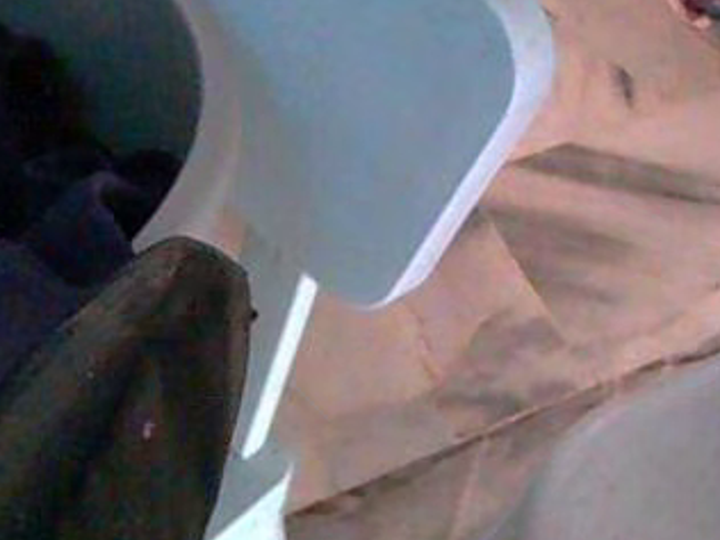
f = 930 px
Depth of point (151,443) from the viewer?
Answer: Approximately 7.8 cm
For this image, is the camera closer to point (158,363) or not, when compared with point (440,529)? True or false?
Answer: True
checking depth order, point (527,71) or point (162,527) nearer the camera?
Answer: Point (162,527)
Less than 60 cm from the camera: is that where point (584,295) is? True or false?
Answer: False
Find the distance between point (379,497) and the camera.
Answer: Approximately 95.3 cm
